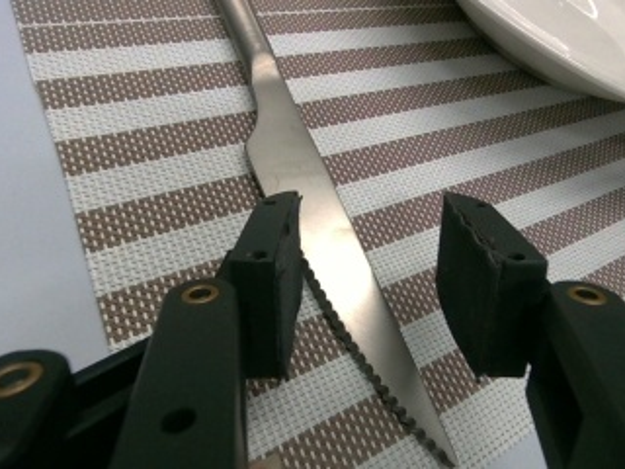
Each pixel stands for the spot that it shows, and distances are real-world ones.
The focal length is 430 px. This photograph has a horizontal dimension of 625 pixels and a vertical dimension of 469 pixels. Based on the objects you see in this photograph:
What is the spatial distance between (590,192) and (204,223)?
0.140 m

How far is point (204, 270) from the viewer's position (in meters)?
0.107

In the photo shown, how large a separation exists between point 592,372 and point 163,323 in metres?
0.061

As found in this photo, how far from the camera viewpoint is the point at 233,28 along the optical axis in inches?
5.92

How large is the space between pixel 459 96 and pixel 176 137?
0.354ft

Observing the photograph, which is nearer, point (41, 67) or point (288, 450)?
point (288, 450)

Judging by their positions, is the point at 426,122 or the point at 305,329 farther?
the point at 426,122

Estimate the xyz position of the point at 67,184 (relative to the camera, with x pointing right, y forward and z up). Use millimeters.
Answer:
(-61, 111, 13)

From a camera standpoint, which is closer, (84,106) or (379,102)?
(84,106)

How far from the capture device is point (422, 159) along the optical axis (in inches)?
5.59

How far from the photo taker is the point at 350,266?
0.113 m

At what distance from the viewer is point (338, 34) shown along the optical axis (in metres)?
0.165

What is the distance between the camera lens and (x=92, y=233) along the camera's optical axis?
0.348 feet

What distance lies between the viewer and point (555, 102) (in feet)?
0.579

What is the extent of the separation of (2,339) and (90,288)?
1.8cm

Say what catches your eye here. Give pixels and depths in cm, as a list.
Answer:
- mat [518, 196]: 14.3 cm
- knife [321, 223]: 11.9 cm

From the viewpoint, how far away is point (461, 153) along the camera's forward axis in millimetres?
148

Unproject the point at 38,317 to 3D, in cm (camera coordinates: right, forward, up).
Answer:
(-5.9, 9.5, -1.8)
